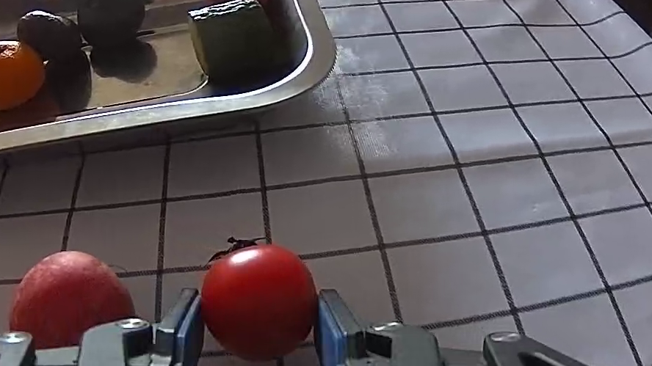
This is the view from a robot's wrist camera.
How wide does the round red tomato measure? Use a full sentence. Side to side, the width of the round red tomato is about 3 centimetres.
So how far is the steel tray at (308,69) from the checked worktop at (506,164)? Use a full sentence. Measured in 3D, the distance from the steel tray to the checked worktop is 9 centimetres.
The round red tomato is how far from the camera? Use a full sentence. Relative to the camera, the round red tomato sits at a depth of 12 centimetres.
